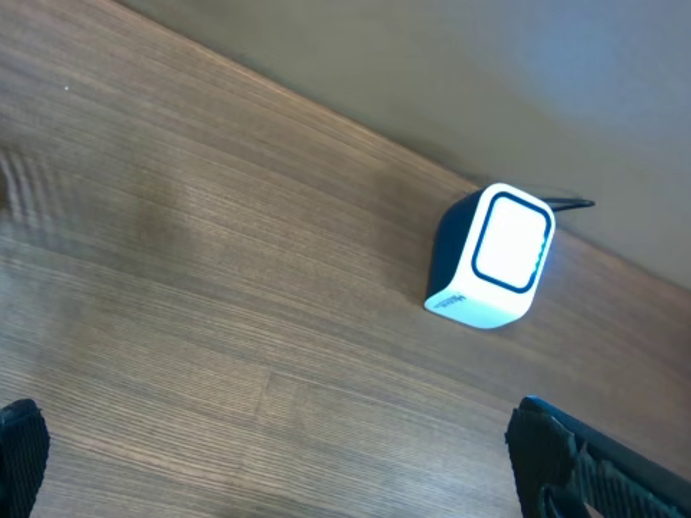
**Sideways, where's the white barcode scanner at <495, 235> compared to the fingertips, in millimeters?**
Estimate: 198mm to the right.

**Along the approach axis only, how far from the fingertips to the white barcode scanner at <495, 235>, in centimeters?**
That'd be 32.3cm.

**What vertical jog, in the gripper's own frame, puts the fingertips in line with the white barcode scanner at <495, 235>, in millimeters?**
Go 95mm down.

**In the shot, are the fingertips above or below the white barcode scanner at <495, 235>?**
In the shot, the fingertips are below the white barcode scanner at <495, 235>.

